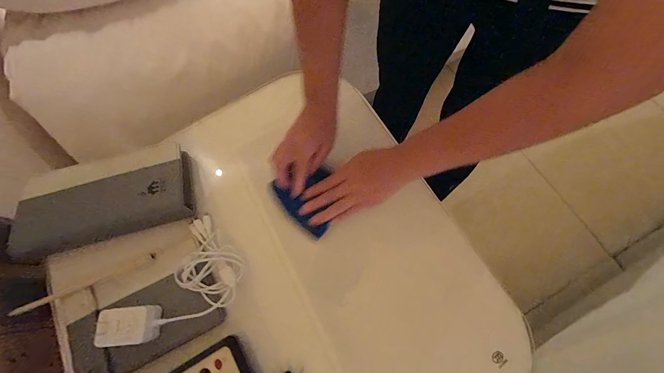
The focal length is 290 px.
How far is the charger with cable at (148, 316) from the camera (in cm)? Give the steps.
Edge pixels: (93, 344), (213, 227)
Real span ~ 21.4 cm
Span in pixels = sqrt((213 - 93)**2 + (344 - 227)**2) = 168 px
Depth = focal length * real span / span in pixels = 290 * 21.4 / 168 = 36.9 cm
